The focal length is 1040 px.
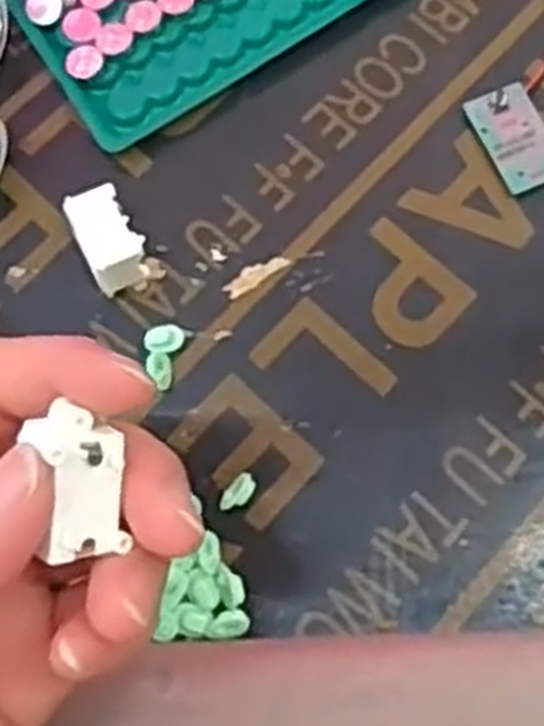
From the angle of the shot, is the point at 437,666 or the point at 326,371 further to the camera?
the point at 326,371

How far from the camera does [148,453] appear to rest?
0.698 ft

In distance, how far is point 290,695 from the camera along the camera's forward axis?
26.0 cm

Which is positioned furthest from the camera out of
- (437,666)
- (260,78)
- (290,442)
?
(260,78)

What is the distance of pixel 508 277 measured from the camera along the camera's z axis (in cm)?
29.1

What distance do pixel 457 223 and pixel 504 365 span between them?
0.044 metres

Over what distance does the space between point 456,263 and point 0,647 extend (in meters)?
0.153

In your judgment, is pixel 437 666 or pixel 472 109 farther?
pixel 472 109

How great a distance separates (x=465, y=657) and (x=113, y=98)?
187 millimetres

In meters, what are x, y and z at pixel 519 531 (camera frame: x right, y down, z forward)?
(0.065, 0.043, 0.275)

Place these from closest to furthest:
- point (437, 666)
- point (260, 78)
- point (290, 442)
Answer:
point (437, 666)
point (290, 442)
point (260, 78)

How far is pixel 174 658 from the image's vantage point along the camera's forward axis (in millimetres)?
269

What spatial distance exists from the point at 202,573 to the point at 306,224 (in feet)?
0.331

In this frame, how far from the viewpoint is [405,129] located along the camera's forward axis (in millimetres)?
306

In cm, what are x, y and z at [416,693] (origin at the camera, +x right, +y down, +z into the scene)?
(3.5, 7.8, 25.8)

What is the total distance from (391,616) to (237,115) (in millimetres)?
151

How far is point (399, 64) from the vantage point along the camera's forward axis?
1.023 feet

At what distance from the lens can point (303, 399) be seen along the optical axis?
28.9 cm

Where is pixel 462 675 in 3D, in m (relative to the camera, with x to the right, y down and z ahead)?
(0.046, 0.074, 0.258)

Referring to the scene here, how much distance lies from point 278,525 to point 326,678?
0.135ft

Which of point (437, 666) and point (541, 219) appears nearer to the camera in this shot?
point (437, 666)

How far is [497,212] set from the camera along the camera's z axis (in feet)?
0.973

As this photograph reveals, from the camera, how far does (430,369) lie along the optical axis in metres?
0.288
